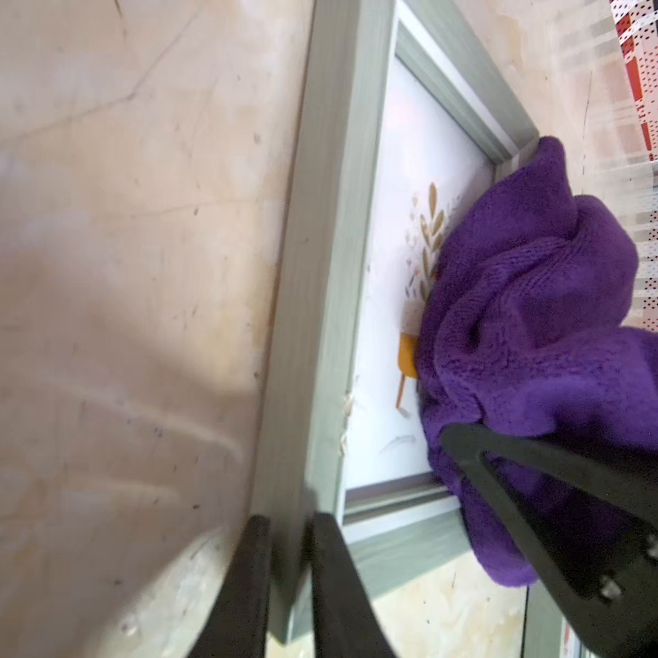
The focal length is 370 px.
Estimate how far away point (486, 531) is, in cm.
14.9
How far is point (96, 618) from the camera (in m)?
0.081
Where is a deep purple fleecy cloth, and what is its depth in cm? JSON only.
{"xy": [532, 364], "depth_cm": 11.7}
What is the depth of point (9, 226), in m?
0.068
